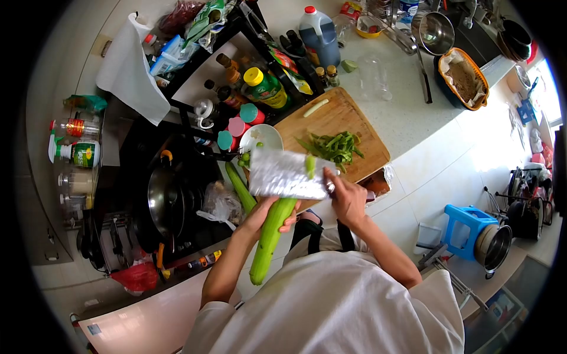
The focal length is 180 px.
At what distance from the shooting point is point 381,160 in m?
0.540

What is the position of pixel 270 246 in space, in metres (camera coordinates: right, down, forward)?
(-0.040, 0.149, 0.338)

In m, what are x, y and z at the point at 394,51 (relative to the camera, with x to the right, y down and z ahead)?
(0.428, -0.496, 0.530)

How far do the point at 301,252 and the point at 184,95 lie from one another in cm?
68.8

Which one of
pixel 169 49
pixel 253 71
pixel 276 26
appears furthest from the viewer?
pixel 276 26

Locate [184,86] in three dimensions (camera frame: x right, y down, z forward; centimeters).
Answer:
(-40.9, -33.0, 55.7)

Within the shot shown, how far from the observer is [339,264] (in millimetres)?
357

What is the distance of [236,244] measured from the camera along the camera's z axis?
35.7cm

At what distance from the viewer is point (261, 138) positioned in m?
0.669

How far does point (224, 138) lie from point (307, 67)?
0.410 meters

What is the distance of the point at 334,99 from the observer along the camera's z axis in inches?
23.24

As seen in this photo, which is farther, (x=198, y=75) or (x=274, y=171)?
(x=198, y=75)

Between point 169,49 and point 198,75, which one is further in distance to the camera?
point 198,75

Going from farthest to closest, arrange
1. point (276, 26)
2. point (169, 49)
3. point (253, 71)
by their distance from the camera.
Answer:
point (276, 26), point (253, 71), point (169, 49)

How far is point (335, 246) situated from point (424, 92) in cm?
62.1

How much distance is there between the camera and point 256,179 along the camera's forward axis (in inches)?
12.56

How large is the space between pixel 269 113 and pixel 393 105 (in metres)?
0.483

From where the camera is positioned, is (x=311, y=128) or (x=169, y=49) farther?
(x=311, y=128)

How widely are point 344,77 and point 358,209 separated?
500 mm

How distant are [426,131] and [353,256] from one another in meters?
0.506

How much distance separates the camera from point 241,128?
0.663 meters

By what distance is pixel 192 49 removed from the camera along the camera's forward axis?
30.6 centimetres

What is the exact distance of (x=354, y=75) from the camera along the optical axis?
57.6cm
